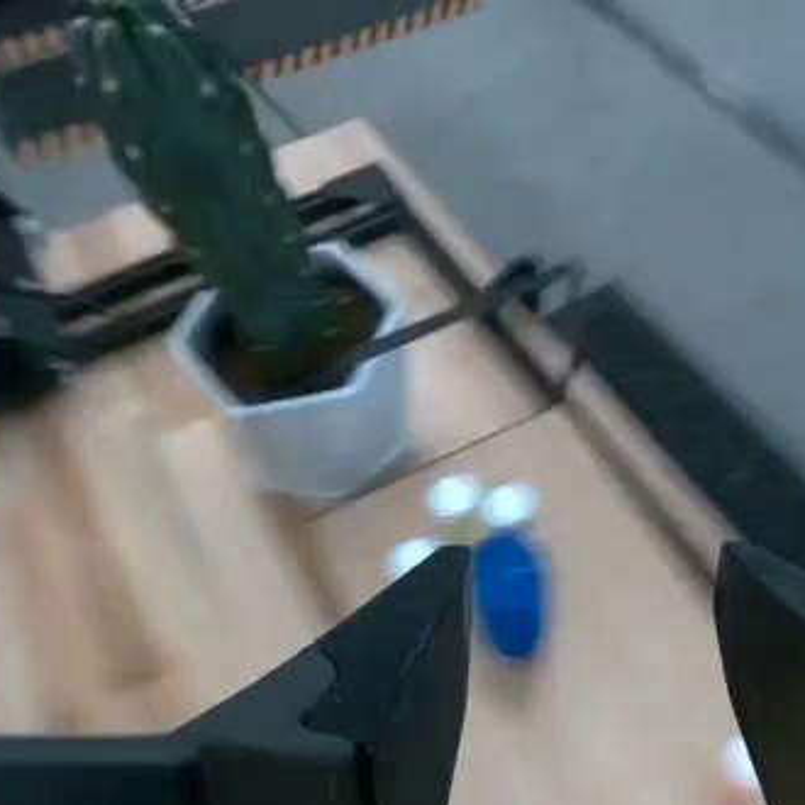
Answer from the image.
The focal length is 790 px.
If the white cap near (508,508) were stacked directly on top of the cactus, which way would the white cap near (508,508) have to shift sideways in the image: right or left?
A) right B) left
B
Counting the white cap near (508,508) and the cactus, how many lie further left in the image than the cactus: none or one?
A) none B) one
A
